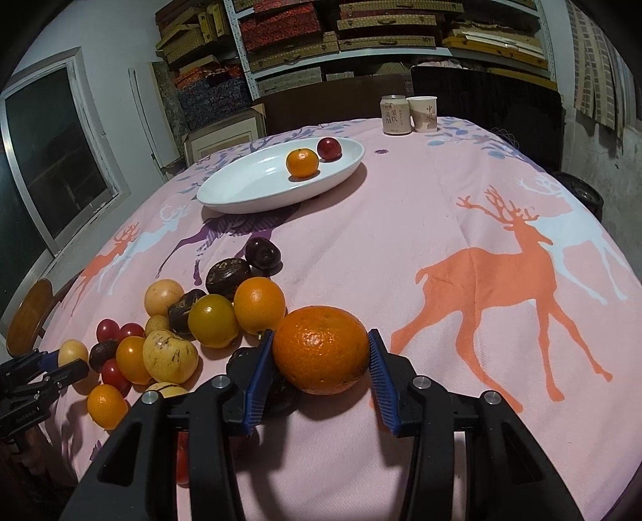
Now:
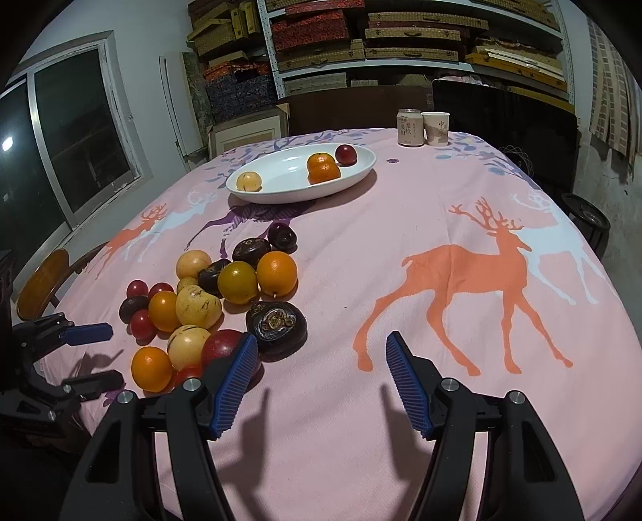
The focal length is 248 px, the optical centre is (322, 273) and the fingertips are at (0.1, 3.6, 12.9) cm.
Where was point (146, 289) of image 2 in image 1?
[116, 331]
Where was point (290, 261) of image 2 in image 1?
[274, 289]
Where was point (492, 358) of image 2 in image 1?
[535, 386]
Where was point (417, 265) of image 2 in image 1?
[435, 280]
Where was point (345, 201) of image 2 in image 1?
[334, 202]
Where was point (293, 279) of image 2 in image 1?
[281, 311]
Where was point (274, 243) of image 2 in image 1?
[253, 263]
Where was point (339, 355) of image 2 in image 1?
[354, 416]
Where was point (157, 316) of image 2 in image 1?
[126, 368]
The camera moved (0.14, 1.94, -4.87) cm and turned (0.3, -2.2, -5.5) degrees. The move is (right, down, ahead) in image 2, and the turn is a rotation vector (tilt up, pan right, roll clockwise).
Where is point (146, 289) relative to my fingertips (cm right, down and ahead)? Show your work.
Match in image 1: (116, 331)
Lens distortion: too large to triangulate
Depth by eye ≈ 23.8 cm
Right of the camera ≈ -20.9 cm
Down from the camera ≈ 2.0 cm
Offset = (right, down, depth) - fingertips = (-20.9, 2.0, 23.8) - (0.1, 3.6, 12.9) = (-21.0, -1.6, 10.9) cm
Between the fingers? no
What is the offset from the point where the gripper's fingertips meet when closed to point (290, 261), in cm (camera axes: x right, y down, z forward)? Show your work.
Match in image 1: (274, 289)
Lens distortion: small
With the camera's turn undone = (274, 289) rotated by (-0.3, 2.2, 5.5) degrees = (282, 286)
Parallax in y = 286 - 261 = 25 px
Pixels from centre = 286 - 273 = 13 px
Depth = (focal length × move down - pixels from centre × move ahead) / parallax = (248 × 1.94 - 13 × (-4.87)) / 25 = (481.12 - (-63.31)) / 25 = 544.43 / 25 = 21.8 cm
Right of the camera = (x - centre x) × depth / focal length = (290 - 322) × 21.8 / 248 = -2.8 cm
Down from the camera = (y - centre y) × depth / focal length = (261 - 273) × 21.8 / 248 = -1.1 cm
Offset = (right, down, depth) - fingertips = (-2.8, -1.1, 21.8) - (0.1, 3.6, 12.9) = (-2.9, -4.7, 8.9) cm
Between the fingers? no
